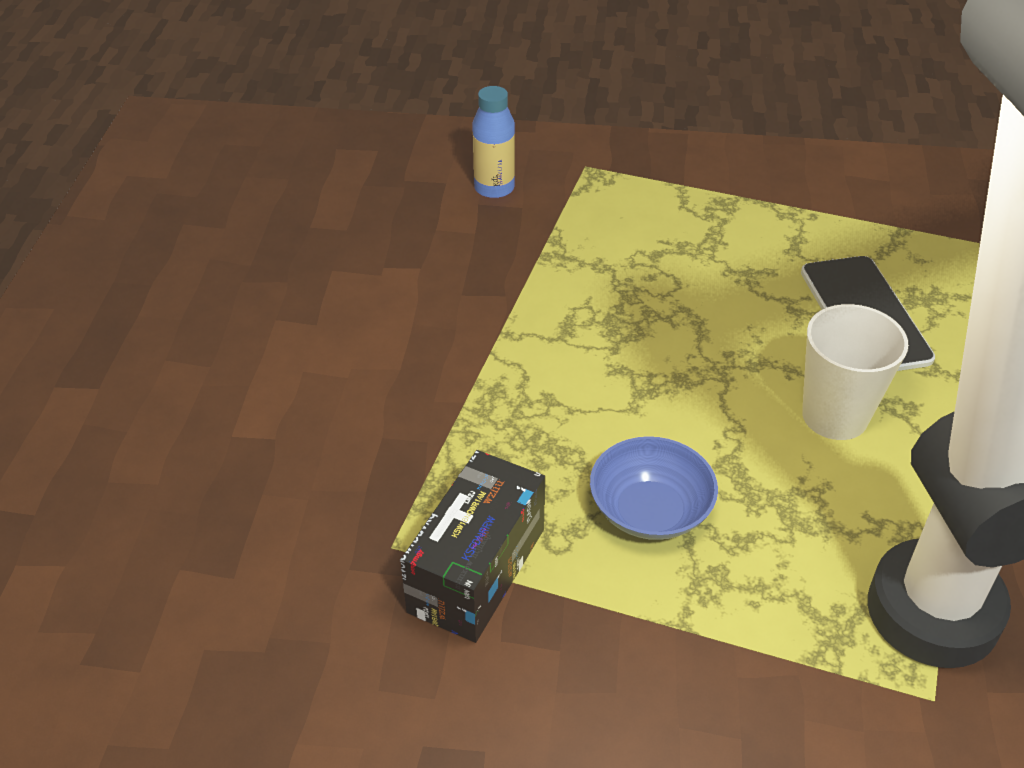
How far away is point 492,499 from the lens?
89.0cm

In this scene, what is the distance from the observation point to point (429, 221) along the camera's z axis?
1.245 metres

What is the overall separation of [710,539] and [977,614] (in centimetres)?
20.6

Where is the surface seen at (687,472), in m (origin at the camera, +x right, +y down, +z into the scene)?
(0.146, 0.074, 0.979)

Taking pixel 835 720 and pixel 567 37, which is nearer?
pixel 835 720

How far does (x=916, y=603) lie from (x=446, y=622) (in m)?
0.347

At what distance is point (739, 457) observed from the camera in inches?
39.86

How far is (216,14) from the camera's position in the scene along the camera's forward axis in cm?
291.3

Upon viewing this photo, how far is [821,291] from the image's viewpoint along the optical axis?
1.152m

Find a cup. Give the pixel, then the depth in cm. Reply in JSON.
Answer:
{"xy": [842, 388], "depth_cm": 97.2}

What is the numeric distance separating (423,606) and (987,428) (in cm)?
41.6

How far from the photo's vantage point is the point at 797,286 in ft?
3.839

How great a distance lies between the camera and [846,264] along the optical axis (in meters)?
1.181

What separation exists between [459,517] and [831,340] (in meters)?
0.375

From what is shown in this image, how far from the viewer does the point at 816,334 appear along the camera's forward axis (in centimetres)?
100.9

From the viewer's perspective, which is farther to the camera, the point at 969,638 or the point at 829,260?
the point at 829,260

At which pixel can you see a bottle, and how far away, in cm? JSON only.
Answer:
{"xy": [493, 144], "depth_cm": 122.6}

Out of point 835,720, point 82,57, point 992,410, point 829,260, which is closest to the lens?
point 992,410

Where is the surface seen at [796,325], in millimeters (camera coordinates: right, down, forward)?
(273, -56, 1130)
